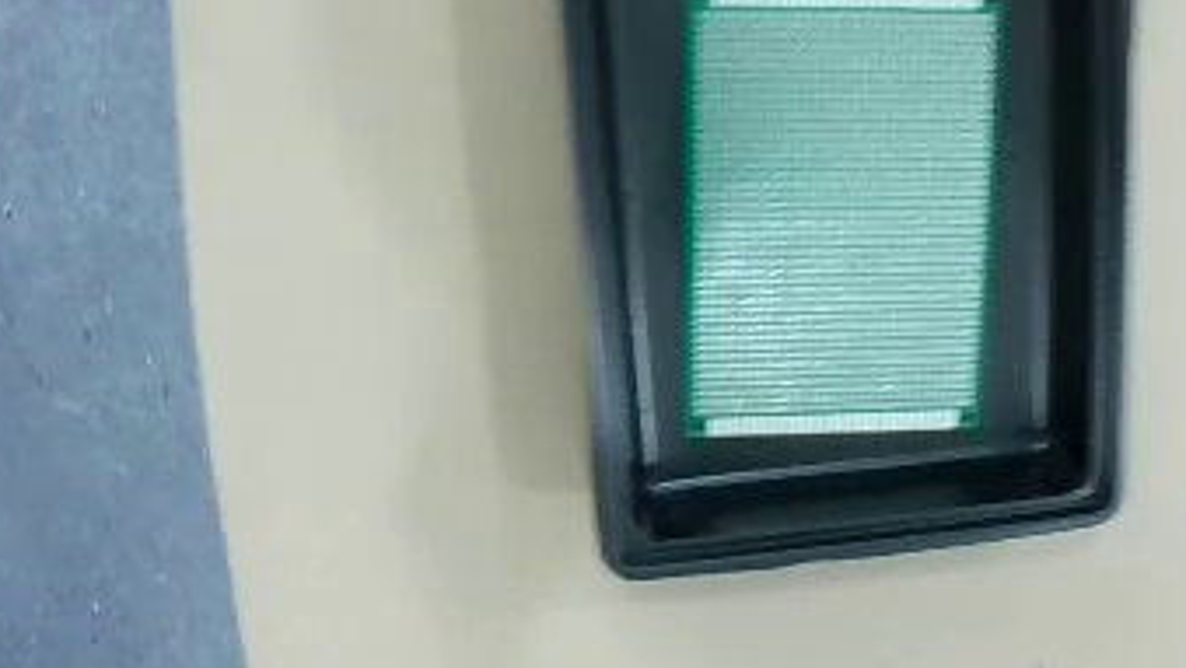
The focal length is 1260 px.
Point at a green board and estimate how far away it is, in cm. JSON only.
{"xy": [841, 204], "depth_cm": 32.2}
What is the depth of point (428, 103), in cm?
31.0
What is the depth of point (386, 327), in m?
0.327
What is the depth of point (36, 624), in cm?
129.8
